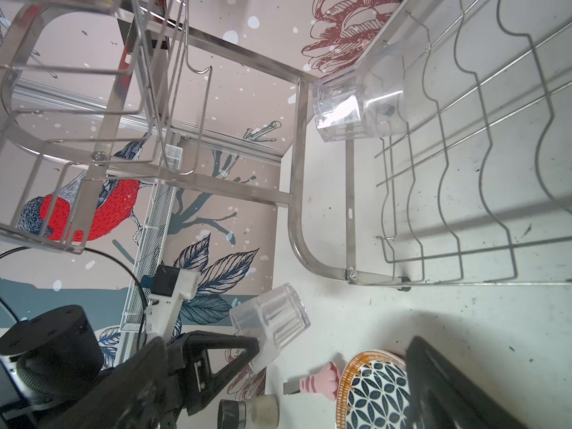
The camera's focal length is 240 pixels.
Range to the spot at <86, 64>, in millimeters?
583 mm

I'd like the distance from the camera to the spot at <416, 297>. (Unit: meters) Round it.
0.27 m

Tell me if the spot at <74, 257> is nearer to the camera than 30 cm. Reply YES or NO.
NO

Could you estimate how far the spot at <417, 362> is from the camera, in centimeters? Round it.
8 cm

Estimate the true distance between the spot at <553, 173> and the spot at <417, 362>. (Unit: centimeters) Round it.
19 cm

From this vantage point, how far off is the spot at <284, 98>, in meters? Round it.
0.64 m

